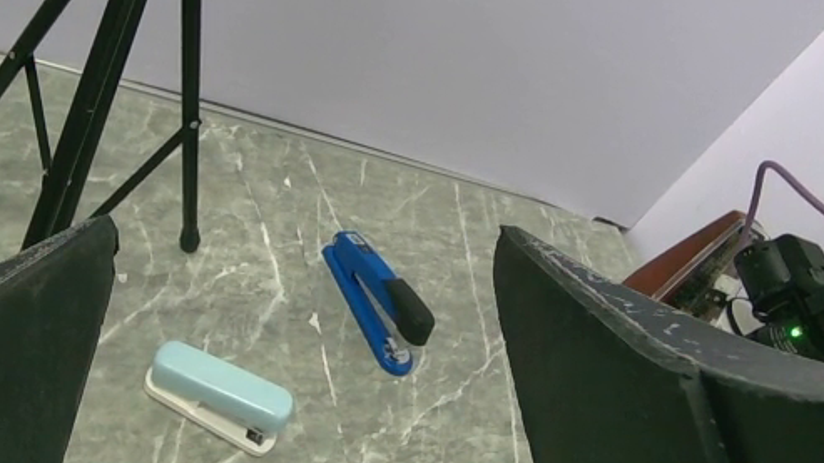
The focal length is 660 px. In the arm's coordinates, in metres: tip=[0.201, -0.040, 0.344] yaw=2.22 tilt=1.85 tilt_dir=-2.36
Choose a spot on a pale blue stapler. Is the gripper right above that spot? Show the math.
Pale blue stapler: at (219, 395)
Spot straight below the gripper: below the picture
Gap right in the picture ≈ 0.062 m
Gap up in the picture ≈ 0.175 m
Picture right, in the arm's axes = (cos(yaw), sin(yaw)) = (cos(2.22), sin(2.22)) = (-0.605, 0.797)
Picture up, in the arm's axes = (-sin(yaw), cos(yaw)) = (-0.797, -0.605)
Move = gap right × picture right + gap up × picture up = 0.062 × (-0.605, 0.797) + 0.175 × (-0.797, -0.605) = (-0.177, -0.056) m
New position = tip + move = (0.201, -0.040) + (-0.177, -0.056) = (0.024, -0.096) m
Distance to move = √((-0.177)² + (-0.056)²) = 0.186 m
Lined up (within 0.02 m)? 0.186 ≥ 0.02, so no
